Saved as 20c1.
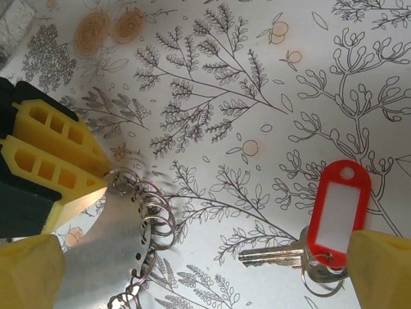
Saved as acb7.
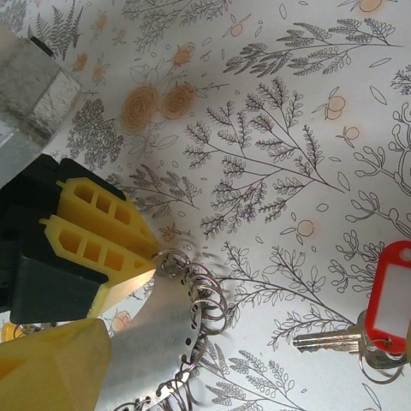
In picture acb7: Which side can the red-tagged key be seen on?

right

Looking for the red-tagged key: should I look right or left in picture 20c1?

right

